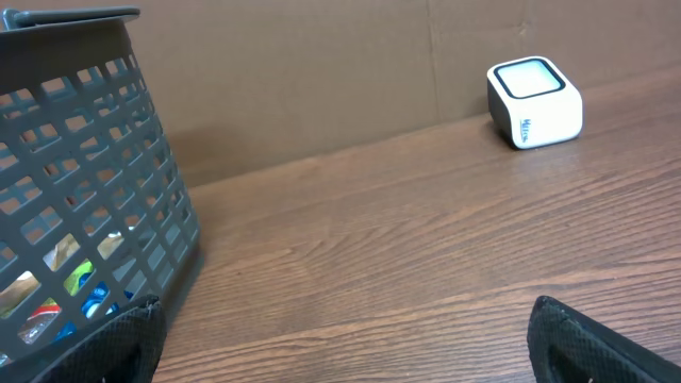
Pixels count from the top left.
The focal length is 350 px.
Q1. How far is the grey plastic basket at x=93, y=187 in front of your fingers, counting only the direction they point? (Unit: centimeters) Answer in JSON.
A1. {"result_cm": 16.8}

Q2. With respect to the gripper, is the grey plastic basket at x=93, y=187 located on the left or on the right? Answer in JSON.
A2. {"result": "left"}

